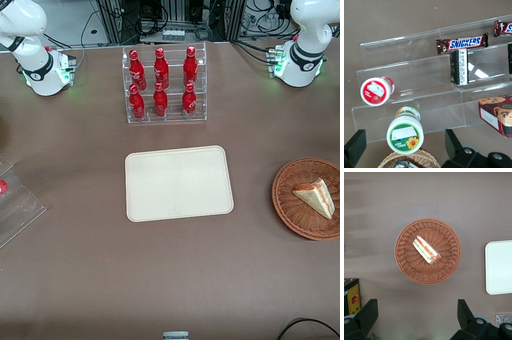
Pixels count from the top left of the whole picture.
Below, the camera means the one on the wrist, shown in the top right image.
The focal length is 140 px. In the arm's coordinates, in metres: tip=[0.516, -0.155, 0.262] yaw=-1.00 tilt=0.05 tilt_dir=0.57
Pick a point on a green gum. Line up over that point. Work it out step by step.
Green gum: at (405, 134)
Going straight down, the gripper lands at: (408, 116)
Error right in the picture ≈ -0.004 m
Error up in the picture ≈ -0.023 m
Picture right, in the arm's axes = (cos(yaw), sin(yaw)) = (cos(-1.00), sin(-1.00)) = (0.540, -0.841)
Picture up, in the arm's axes = (-sin(yaw), cos(yaw)) = (0.841, 0.540)
Move = error right × picture right + error up × picture up = -0.004 × (0.540, -0.841) + (-0.023) × (0.841, 0.540) = (-0.022, -0.009) m
New position = tip + move = (0.516, -0.155) + (-0.022, -0.009) = (0.494, -0.164) m
Distance to move = √((-0.022)² + (-0.009)²) = 0.024 m
Lined up before moving (within 0.02 m)? 0.024 ≥ 0.02, so no
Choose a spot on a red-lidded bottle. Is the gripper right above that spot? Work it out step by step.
Red-lidded bottle: at (376, 91)
Going straight down, the gripper lands at: (408, 116)
Error right in the picture ≈ -0.062 m
Error up in the picture ≈ 0.033 m
Picture right, in the arm's axes = (cos(yaw), sin(yaw)) = (cos(-1.00), sin(-1.00)) = (0.540, -0.841)
Picture up, in the arm's axes = (-sin(yaw), cos(yaw)) = (0.841, 0.540)
Move = error right × picture right + error up × picture up = -0.062 × (0.540, -0.841) + 0.033 × (0.841, 0.540) = (-0.006, 0.070) m
New position = tip + move = (0.516, -0.155) + (-0.006, 0.070) = (0.510, -0.085) m
Distance to move = √((-0.006)² + 0.070²) = 0.070 m
Lined up (within 0.02 m)? 0.070 ≥ 0.02, so no
